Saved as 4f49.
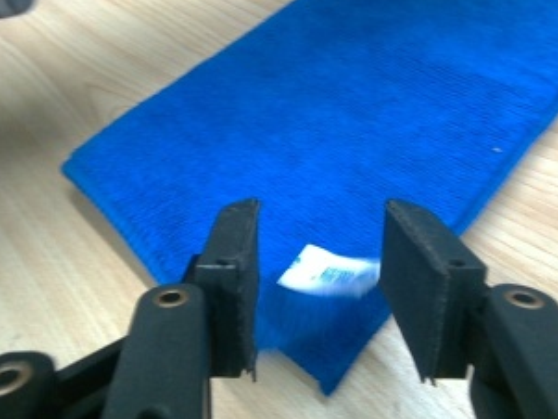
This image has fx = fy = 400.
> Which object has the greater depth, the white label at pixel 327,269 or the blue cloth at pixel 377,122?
the blue cloth
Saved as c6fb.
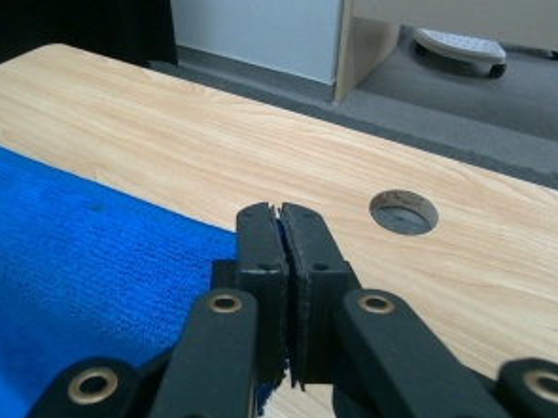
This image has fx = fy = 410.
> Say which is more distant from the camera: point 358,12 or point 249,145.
point 358,12
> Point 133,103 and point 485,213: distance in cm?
roughly 35.8 cm
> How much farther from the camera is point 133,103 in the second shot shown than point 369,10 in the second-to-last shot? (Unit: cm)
21.9 cm
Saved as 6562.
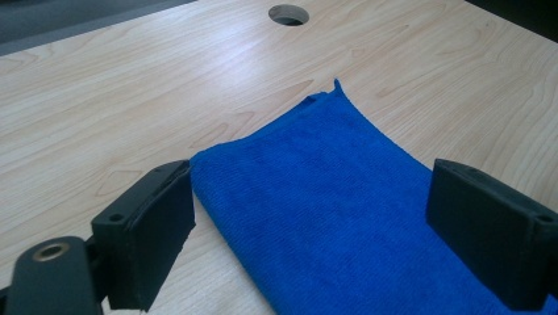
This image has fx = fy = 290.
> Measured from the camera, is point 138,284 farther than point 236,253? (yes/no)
no
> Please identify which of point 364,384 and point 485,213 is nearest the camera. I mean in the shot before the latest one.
point 364,384
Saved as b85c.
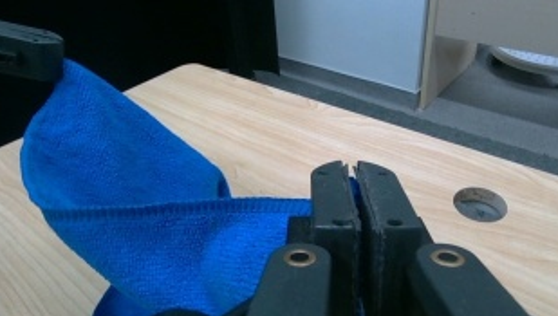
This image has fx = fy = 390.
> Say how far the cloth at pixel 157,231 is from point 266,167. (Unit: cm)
roughly 30.7 cm
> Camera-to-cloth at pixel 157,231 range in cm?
roughly 14.8 cm
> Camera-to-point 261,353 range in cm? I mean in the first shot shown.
roughly 13.8 cm
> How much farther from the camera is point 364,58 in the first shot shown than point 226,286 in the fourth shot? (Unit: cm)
7.7 cm
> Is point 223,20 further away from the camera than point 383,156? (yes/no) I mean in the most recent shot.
yes
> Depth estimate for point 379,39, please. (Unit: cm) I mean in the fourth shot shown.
roughly 157.3 cm
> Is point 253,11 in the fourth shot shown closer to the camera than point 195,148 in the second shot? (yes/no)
no
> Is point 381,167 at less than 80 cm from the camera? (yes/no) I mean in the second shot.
yes
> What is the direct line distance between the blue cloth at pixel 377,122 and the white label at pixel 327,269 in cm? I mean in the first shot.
roughly 7.5 cm
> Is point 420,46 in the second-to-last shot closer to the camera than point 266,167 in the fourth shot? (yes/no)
yes
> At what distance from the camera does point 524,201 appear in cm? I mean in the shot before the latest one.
roughly 6.8 cm
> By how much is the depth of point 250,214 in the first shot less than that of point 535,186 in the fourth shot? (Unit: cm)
28.0 cm
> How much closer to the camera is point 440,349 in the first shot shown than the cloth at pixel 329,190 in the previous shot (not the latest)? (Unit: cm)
12.4 cm
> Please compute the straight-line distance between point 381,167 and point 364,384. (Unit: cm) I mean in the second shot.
roughly 31.3 cm
